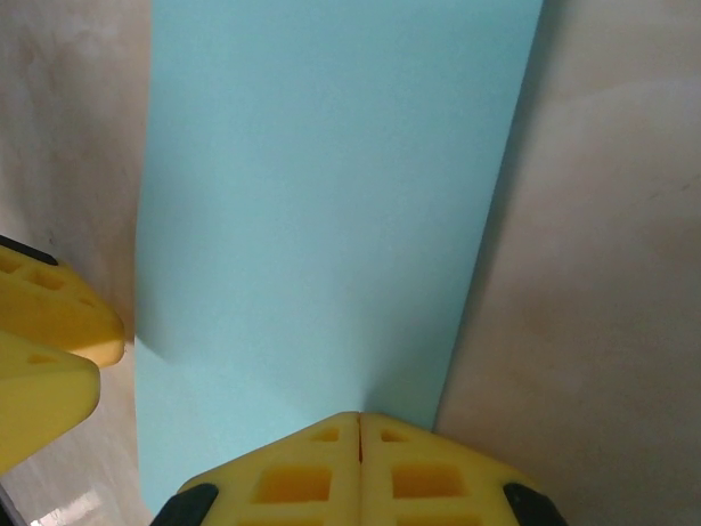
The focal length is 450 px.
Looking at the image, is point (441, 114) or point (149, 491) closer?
point (441, 114)

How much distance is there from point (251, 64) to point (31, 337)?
10.5cm

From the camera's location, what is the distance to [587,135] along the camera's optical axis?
0.061 m

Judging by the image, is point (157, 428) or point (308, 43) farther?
point (157, 428)

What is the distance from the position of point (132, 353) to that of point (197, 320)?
43 mm

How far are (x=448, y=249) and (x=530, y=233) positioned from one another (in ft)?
0.045

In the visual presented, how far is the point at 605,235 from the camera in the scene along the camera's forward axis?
62 mm

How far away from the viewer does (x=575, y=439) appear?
6.9 cm

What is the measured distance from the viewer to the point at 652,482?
0.207 ft

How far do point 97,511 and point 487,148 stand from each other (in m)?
0.220

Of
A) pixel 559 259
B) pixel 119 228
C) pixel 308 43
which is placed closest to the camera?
pixel 559 259

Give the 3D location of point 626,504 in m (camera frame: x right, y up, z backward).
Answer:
(0.041, -0.036, -0.066)

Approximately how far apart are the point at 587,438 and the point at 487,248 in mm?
33

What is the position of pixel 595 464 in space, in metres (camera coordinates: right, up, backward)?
(0.038, -0.031, -0.067)

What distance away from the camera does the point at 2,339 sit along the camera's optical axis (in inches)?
4.22

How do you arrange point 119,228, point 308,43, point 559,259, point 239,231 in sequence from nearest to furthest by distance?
point 559,259
point 308,43
point 239,231
point 119,228

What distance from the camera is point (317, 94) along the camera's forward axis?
87 millimetres

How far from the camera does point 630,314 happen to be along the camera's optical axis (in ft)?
0.201

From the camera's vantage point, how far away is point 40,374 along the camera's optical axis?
104 mm

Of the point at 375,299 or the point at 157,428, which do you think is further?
the point at 157,428

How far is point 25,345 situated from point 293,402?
6.8cm

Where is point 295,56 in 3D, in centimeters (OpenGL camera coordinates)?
(-1.1, 4.1, -8.9)

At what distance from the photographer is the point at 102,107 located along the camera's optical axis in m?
0.136
